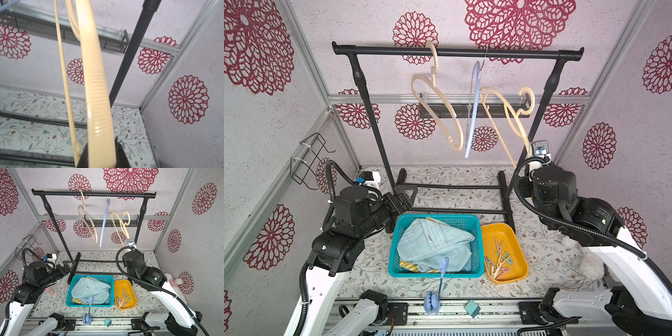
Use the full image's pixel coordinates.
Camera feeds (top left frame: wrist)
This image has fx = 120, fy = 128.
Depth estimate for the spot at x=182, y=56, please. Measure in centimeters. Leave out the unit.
59.8

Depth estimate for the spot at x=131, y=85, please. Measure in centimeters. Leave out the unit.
75.2

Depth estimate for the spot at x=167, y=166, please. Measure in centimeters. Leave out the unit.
58.8

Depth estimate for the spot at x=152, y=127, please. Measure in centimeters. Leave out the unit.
74.3

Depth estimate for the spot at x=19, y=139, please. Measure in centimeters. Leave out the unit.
47.7

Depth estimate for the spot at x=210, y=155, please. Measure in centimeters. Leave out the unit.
42.9

